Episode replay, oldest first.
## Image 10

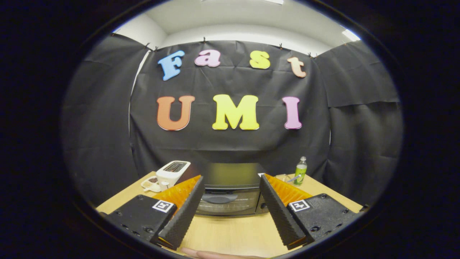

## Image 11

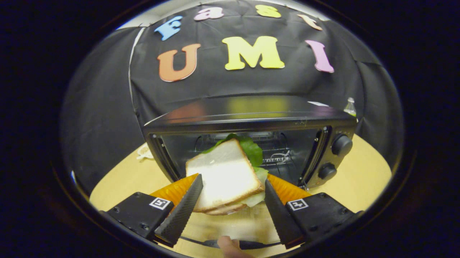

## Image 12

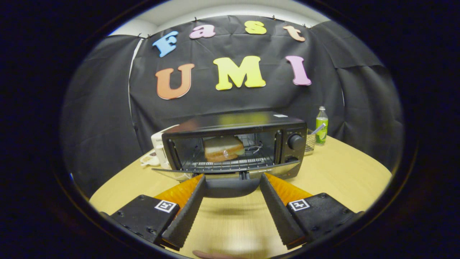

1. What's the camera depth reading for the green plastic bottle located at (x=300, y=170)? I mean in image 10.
About 47.0 cm
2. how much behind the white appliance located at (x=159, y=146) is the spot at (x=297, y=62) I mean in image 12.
About 24.8 cm
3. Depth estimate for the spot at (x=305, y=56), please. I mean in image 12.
About 54.6 cm
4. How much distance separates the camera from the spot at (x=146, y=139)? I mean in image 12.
About 71.5 cm
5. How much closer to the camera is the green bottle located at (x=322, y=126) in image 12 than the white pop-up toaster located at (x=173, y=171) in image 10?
9.7 cm
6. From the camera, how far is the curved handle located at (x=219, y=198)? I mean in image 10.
About 25.5 cm
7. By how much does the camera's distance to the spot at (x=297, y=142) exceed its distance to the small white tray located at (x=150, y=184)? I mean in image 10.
About 33.7 cm
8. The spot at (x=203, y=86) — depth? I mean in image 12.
About 67.4 cm
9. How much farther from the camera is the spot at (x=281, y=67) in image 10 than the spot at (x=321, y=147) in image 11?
68.1 cm
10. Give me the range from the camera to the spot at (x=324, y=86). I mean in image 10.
About 75.3 cm
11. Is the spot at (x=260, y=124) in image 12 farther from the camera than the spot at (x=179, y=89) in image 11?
Nope
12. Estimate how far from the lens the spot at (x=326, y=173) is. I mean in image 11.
About 12.6 cm
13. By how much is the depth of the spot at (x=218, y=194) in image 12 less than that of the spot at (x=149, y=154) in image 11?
21.5 cm
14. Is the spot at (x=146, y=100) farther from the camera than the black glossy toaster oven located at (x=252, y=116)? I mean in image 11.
Yep
